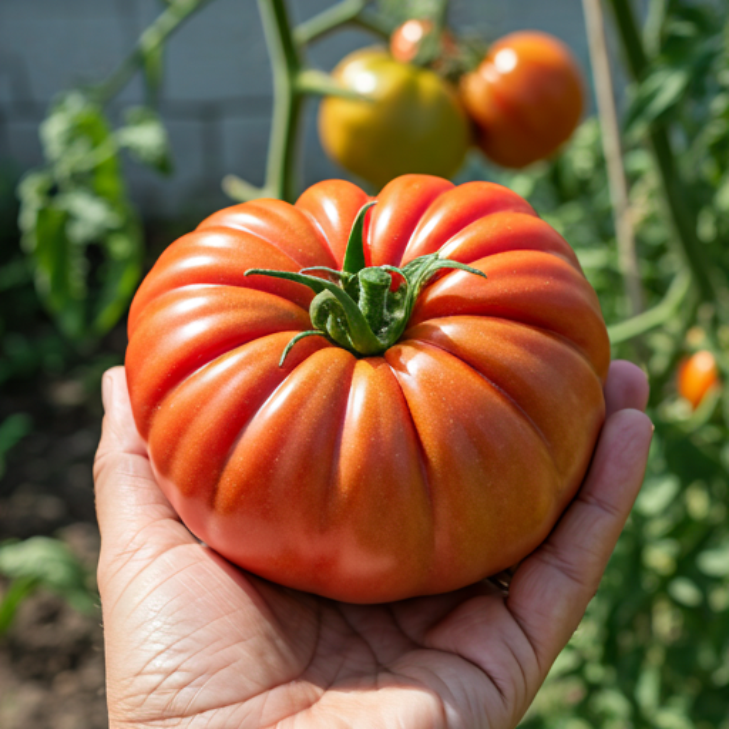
[INFO] the tomato stem at (362, 296) distance to camera: 33.5 cm
[INFO] the large red tomato at (383, 415) range from camera: 32.4 cm
[INFO] distance from the tomato stem at (362, 296) to point (433, 298): 2.2 cm
[INFO] line length point (463, 476) to the small orange tomato at (524, 98): 23.4 cm
[INFO] the small orange tomato at (524, 98) range from camera: 50.6 cm
[INFO] distance from camera to the unripe yellow tomato at (393, 120): 48.2 cm
